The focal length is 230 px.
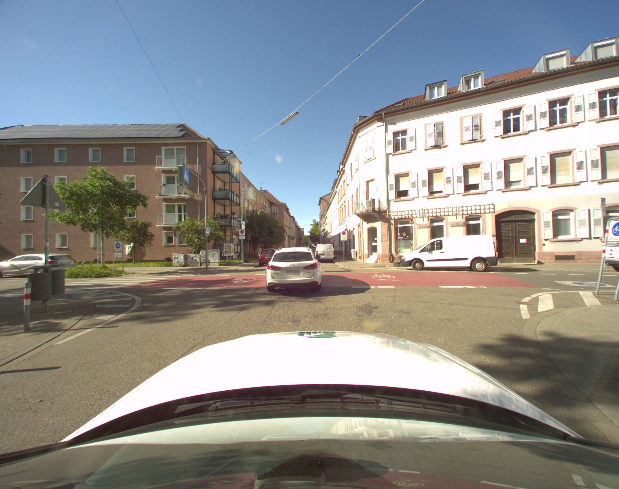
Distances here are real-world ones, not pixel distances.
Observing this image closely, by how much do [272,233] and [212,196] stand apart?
10.7m

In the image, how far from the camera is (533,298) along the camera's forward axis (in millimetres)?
6276

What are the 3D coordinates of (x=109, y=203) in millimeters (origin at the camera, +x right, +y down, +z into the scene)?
(-13016, -2488, 14761)

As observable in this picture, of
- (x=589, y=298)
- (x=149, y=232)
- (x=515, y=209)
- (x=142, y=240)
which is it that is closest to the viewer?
(x=589, y=298)

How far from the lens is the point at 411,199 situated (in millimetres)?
18241

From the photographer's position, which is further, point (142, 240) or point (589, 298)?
point (142, 240)

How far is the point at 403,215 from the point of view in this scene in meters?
18.5

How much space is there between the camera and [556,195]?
1504 centimetres

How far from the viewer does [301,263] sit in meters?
6.84

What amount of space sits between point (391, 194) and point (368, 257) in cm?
554

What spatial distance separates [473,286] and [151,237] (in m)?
24.4

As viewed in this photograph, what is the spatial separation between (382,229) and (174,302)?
16.1m

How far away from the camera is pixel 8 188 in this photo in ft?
74.8

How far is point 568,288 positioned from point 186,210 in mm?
26372

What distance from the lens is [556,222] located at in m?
15.2

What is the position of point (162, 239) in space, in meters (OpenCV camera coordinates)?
(-14.96, -0.38, 22.91)

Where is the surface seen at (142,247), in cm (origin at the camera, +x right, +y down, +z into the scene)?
(-1492, 41, 2016)

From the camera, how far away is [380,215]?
19.1 m

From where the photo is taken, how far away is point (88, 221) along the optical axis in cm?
1469

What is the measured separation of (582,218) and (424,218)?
8.92m

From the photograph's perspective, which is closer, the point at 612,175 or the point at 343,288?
the point at 343,288

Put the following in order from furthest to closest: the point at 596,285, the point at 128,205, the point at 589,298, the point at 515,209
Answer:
the point at 515,209, the point at 128,205, the point at 596,285, the point at 589,298

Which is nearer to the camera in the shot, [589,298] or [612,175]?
[589,298]
